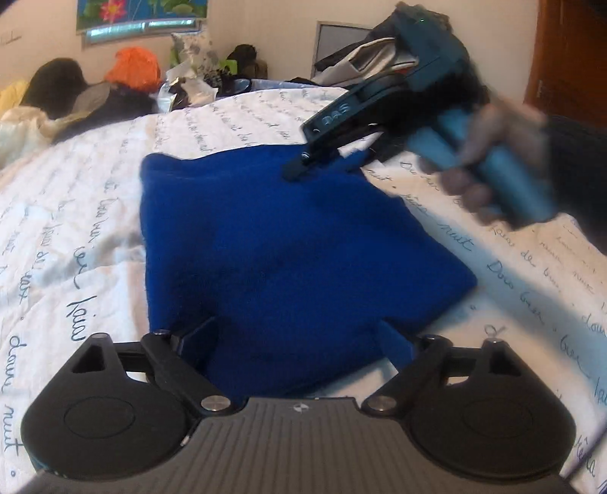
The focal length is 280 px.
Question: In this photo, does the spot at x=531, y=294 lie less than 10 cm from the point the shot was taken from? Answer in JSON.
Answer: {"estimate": false}

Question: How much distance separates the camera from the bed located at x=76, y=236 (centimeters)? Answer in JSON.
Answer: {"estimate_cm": 21}

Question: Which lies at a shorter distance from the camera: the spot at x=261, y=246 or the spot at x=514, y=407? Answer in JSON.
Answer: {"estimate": "spot at x=514, y=407"}

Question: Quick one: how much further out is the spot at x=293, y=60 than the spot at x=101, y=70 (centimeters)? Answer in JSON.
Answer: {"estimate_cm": 85}

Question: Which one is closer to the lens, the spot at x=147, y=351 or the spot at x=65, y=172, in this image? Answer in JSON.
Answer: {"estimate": "spot at x=147, y=351"}

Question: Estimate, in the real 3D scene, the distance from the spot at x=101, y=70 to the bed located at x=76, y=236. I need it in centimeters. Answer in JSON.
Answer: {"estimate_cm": 214}

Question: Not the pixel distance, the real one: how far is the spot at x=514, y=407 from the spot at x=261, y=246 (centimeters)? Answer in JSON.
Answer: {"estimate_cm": 16}

